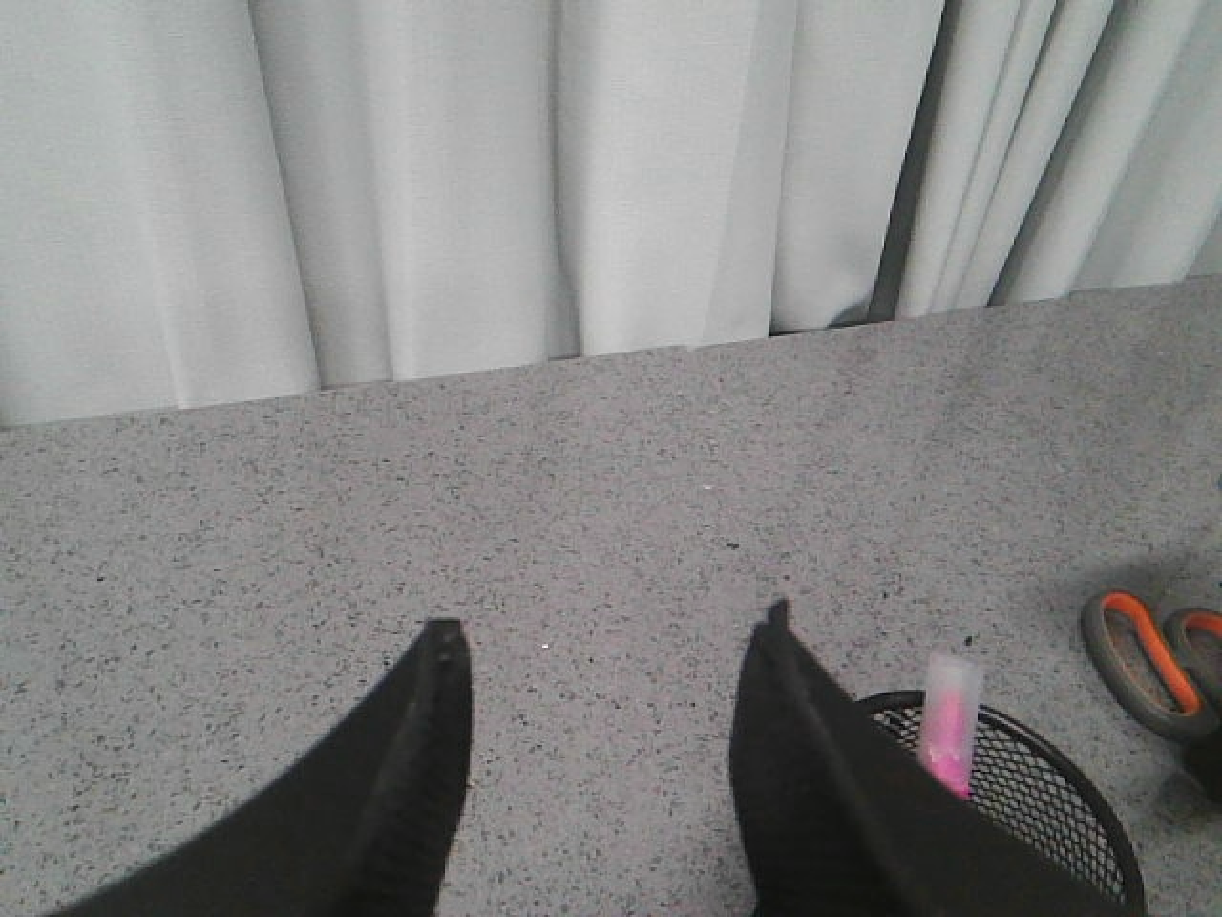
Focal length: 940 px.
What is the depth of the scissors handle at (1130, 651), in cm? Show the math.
True size: about 7.1 cm
Edge pixels: (1096, 598), (1188, 741)
Size in the image = sqrt((1188 - 1096)^2 + (741 - 598)^2) = 170 px
Depth = focal length * true size / size in the image = 940 * 7.1 / 170 = 39.3 cm
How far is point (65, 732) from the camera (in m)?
0.34
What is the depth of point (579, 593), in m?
0.42
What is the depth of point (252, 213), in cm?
42.9
